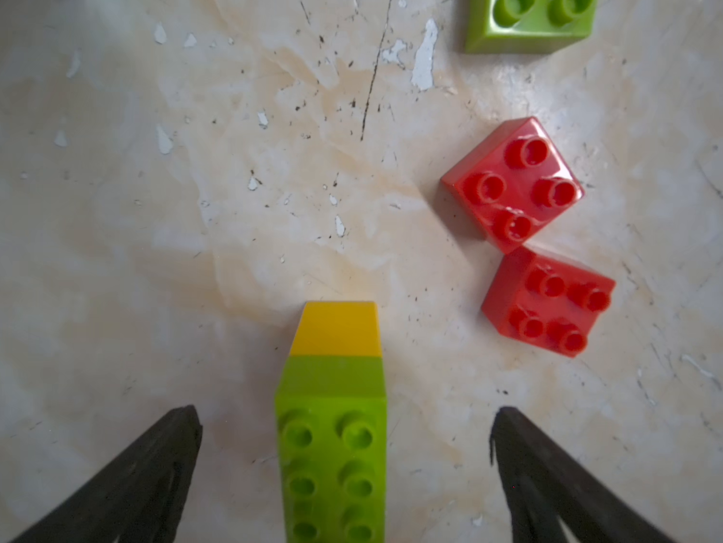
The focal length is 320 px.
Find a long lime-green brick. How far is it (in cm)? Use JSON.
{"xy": [330, 400], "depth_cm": 8.6}
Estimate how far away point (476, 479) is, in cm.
16.4
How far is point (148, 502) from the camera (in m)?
0.08
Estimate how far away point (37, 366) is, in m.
0.16
